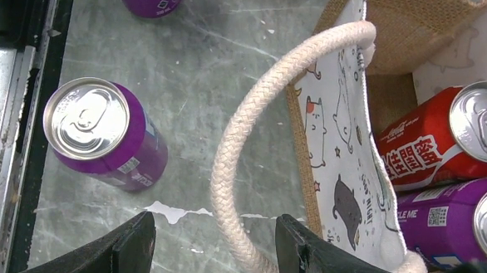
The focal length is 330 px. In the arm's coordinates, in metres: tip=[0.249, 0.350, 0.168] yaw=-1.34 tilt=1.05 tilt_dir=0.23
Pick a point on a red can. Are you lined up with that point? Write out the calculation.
Red can: at (435, 145)
Spot straight below the gripper: (220, 217)
Offset right in the image ≈ 0.139 m
Offset up in the image ≈ 0.050 m
Image right, in the arm's axes = (cos(yaw), sin(yaw)) = (cos(-1.34), sin(-1.34)) = (0.229, -0.973)
Image up, in the arm's axes = (-sin(yaw), cos(yaw)) = (0.973, 0.229)
Move = offset right · image right + offset up · image up = 0.139 · (0.229, -0.973) + 0.050 · (0.973, 0.229) = (0.080, -0.124) m
New position = tip + move = (0.249, 0.350) + (0.080, -0.124) = (0.329, 0.226) m
Distance to move = √(0.080² + (-0.124)²) = 0.148 m
Lined up (within 0.02 m)? 0.148 ≥ 0.02, so no
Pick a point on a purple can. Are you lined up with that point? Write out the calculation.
Purple can: at (100, 132)
Spot straight below the gripper: (220, 217)
Offset right in the image ≈ -0.076 m
Offset up in the image ≈ 0.054 m
Image right, in the arm's axes = (cos(yaw), sin(yaw)) = (cos(-1.34), sin(-1.34)) = (0.229, -0.973)
Image up, in the arm's axes = (-sin(yaw), cos(yaw)) = (0.973, 0.229)
Move = offset right · image right + offset up · image up = -0.076 · (0.229, -0.973) + 0.054 · (0.973, 0.229) = (0.035, 0.086) m
New position = tip + move = (0.249, 0.350) + (0.035, 0.086) = (0.284, 0.436) m
Distance to move = √(0.035² + 0.086²) = 0.093 m
Lined up (within 0.02 m)? 0.093 ≥ 0.02, so no
